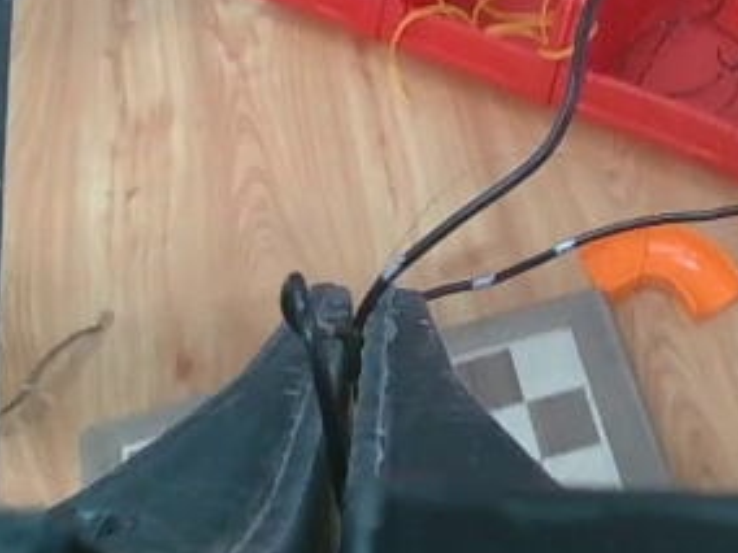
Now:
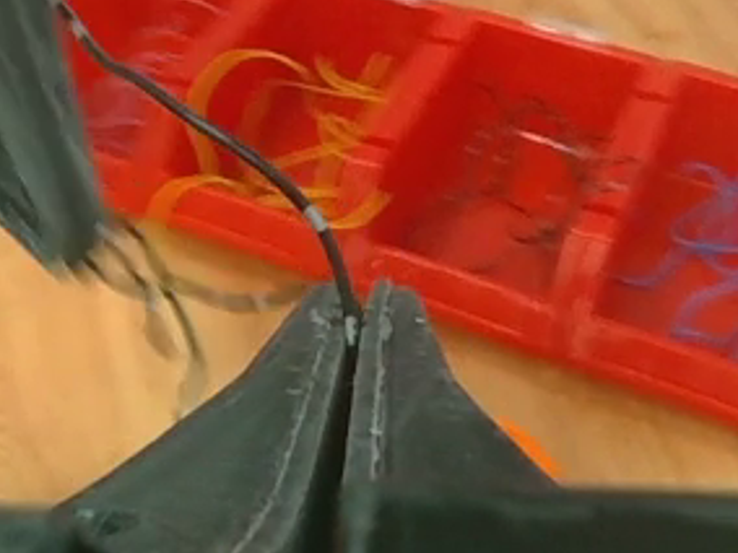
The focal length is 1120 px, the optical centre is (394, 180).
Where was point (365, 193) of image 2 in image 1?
[573, 26]
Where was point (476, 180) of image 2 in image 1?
[689, 6]
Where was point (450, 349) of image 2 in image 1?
[655, 166]
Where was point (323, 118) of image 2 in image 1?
out of view
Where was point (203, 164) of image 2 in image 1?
out of view
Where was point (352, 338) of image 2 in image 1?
on the gripper
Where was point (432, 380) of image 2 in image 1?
on the gripper
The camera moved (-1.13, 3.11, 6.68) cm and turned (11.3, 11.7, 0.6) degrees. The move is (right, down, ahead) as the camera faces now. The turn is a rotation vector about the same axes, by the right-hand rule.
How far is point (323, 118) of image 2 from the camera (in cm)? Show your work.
Same point in image 1: out of view, so can't triangulate
Estimated depth ≈ 68.2 cm
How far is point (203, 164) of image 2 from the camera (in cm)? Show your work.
Same point in image 1: out of view, so can't triangulate
Estimated depth ≈ 62.3 cm
